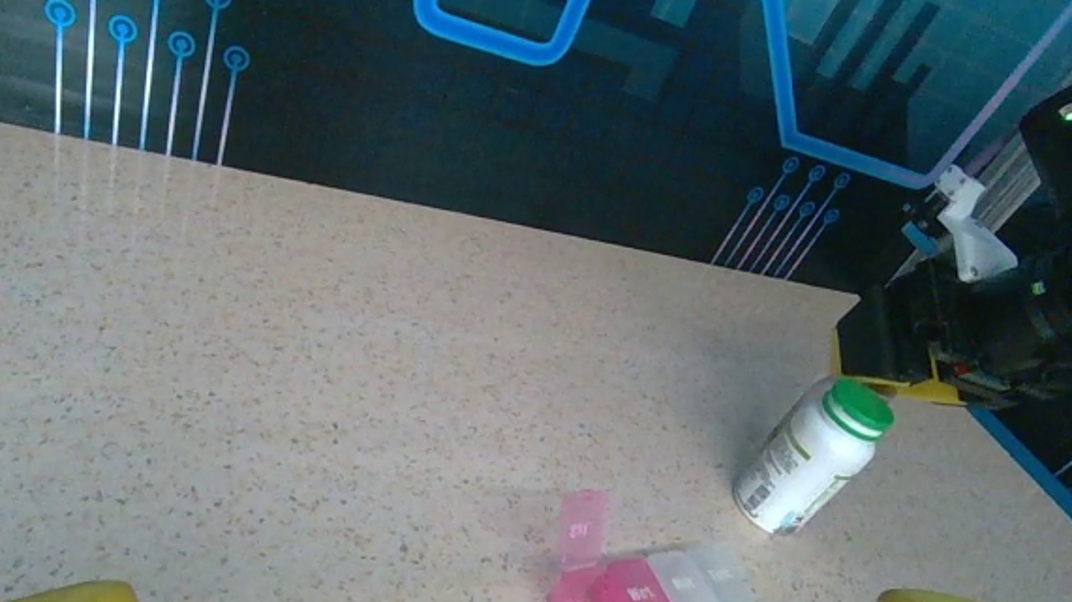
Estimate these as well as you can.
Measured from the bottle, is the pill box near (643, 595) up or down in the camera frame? Down.
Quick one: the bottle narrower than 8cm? Yes.
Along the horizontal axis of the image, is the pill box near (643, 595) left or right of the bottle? Left.
